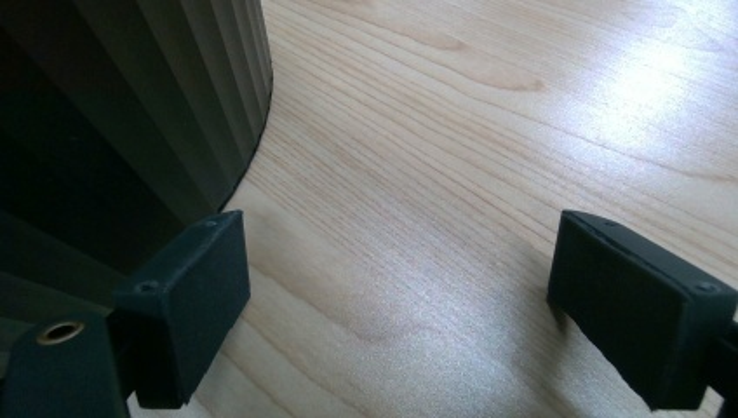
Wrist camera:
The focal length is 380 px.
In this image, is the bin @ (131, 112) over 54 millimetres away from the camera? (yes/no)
Yes
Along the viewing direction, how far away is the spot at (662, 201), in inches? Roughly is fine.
I'd estimate 4 inches.
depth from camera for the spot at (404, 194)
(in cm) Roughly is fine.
Roughly 12 centimetres.
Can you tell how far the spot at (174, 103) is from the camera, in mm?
80 millimetres.
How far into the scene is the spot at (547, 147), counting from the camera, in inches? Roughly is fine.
About 5 inches.
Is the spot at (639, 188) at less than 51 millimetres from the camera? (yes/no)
No
